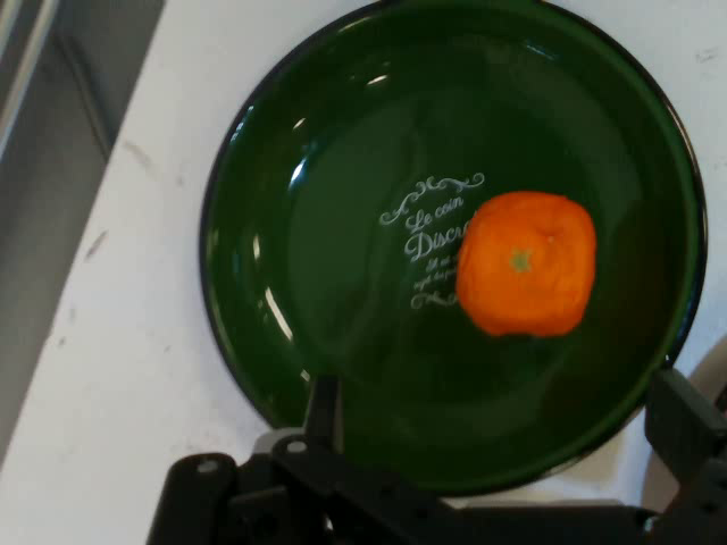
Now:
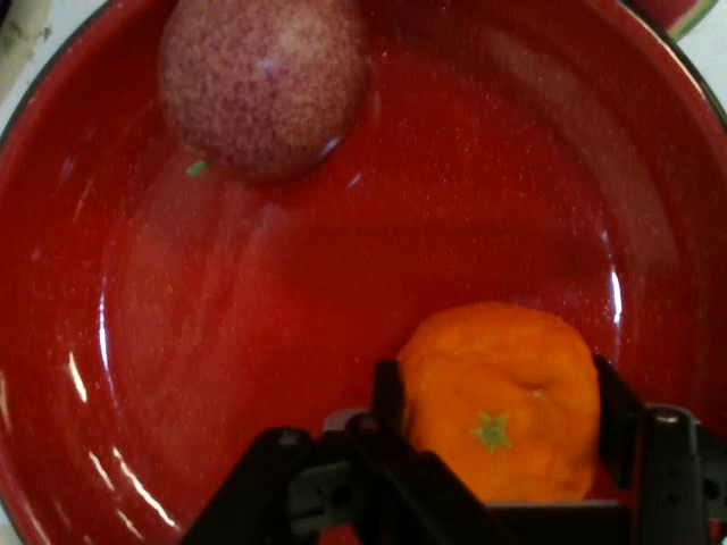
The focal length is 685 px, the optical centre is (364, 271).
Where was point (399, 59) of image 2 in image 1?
out of view
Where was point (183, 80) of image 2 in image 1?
out of view
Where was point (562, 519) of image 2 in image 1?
on the gripper
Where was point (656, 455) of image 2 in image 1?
on the gripper
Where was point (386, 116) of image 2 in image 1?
out of view
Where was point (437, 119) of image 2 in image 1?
out of view
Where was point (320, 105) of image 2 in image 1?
out of view
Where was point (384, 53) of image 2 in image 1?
out of view
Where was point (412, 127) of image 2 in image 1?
out of view
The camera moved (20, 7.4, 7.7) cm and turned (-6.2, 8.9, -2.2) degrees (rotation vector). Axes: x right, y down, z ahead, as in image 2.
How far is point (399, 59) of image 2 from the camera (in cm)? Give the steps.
In image 1: out of view, so can't triangulate
Depth by eye ≈ 23.6 cm
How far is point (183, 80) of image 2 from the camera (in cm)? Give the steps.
In image 1: out of view, so can't triangulate
Depth by eye ≈ 19.3 cm
